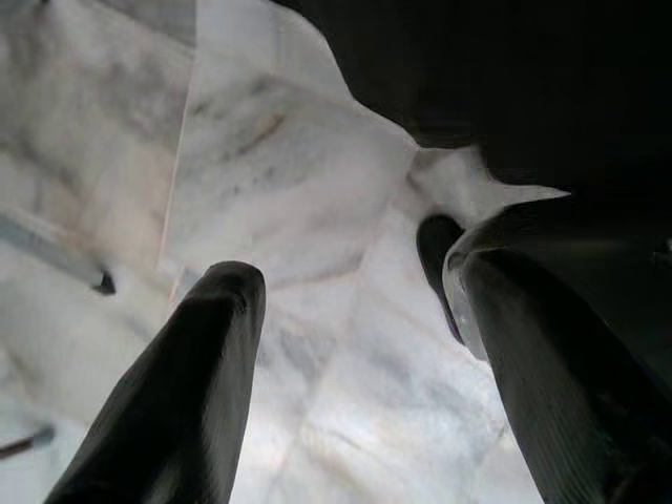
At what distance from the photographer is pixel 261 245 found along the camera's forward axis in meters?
0.638

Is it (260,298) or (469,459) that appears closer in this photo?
(260,298)

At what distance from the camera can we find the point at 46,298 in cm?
70.4

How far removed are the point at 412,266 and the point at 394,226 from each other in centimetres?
6.3

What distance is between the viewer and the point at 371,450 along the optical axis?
0.669 m

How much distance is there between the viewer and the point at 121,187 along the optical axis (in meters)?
0.652

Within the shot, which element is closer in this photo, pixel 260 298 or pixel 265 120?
pixel 260 298

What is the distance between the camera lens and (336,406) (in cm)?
66.5

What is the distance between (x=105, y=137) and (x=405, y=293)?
509mm

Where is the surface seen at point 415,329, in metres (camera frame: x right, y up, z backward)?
(0.112, -0.112, -0.630)

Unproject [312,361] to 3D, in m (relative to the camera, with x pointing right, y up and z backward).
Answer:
(-0.041, -0.167, -0.657)

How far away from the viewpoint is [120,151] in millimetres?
643

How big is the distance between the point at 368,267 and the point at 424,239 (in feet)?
0.296

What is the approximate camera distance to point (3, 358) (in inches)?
29.29

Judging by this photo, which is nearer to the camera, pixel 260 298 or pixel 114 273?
pixel 260 298

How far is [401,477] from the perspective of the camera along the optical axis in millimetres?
671

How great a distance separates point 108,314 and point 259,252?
279 mm

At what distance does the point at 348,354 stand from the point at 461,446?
0.737ft

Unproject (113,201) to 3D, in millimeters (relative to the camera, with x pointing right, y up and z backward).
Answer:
(-348, 81, -656)

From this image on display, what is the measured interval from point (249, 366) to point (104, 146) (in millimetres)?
676

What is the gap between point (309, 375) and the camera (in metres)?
0.661
